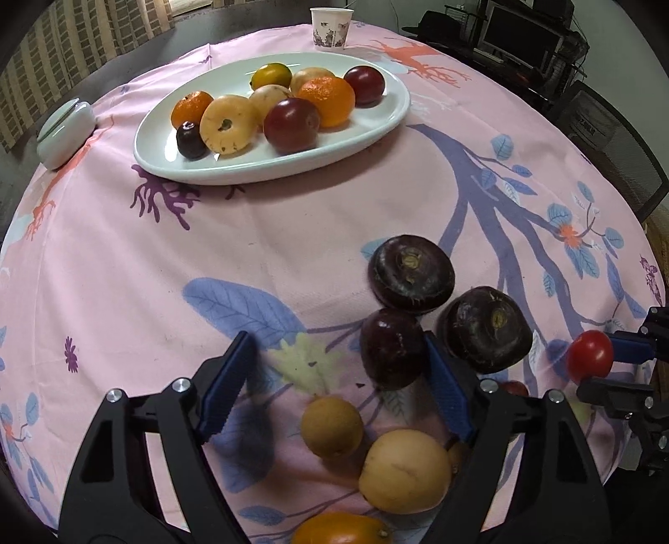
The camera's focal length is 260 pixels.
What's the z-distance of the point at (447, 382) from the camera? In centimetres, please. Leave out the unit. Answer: 7.9
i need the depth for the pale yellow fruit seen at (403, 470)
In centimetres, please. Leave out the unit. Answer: 6.6
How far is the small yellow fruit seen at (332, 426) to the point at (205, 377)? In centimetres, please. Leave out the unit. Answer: 5.0
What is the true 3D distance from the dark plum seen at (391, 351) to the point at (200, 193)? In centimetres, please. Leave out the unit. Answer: 15.6
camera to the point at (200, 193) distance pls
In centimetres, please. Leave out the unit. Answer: 15.7
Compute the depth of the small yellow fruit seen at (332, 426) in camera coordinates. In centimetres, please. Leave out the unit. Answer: 8.2
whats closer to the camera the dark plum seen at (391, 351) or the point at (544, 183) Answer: dark plum seen at (391, 351)
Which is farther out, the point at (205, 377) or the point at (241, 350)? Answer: point at (241, 350)
